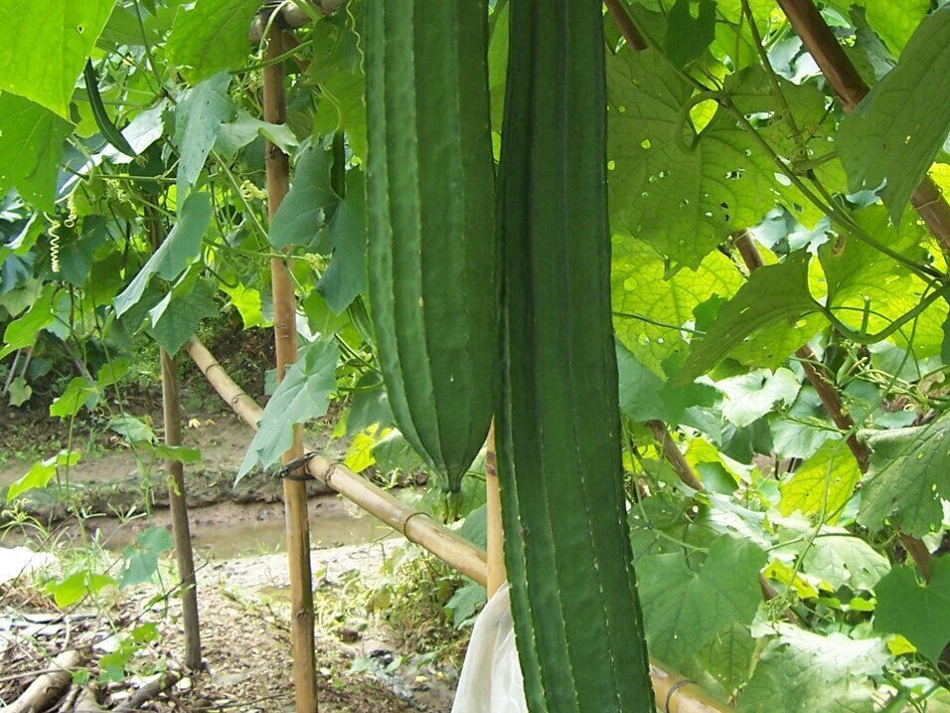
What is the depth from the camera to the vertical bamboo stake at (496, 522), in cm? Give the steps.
Edge pixels: (492, 428), (494, 596)
True size across the view ≈ 17.7 cm
Size in the image = sqrt((494 - 492)^2 + (596 - 428)^2) = 168 px
Focal length ≈ 1260 px
Distance = focal length * true size / size in the image = 1260 * 17.7 / 168 = 132.8 cm
